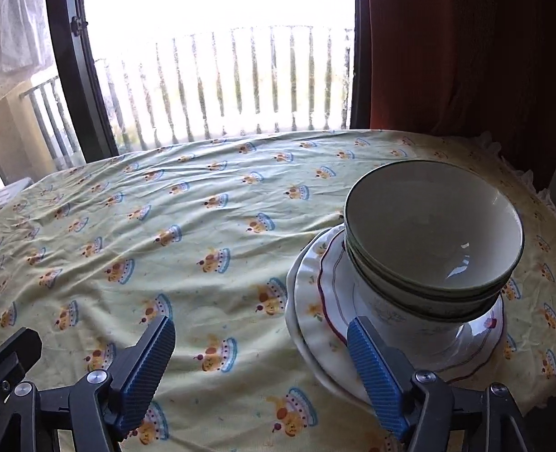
Q1. Which of the point at (372, 182) or the point at (328, 141) is the shorter distance from the camera?
Options: the point at (328, 141) | the point at (372, 182)
A1. the point at (372, 182)

Q2. What's the as-the-crow-flies distance from the point at (446, 293) to the point at (154, 137)?
Options: 176.9 centimetres | 120.9 centimetres | 82.6 centimetres | 56.4 centimetres
A2. 82.6 centimetres

Q3. depth of the point at (259, 359)
Options: 21.0 centimetres | 10.4 centimetres
A3. 21.0 centimetres

Q4. The point at (154, 137) is further than the point at (119, 260) by how much?
Options: 44.5 centimetres | 69.4 centimetres | 108.2 centimetres
A4. 44.5 centimetres

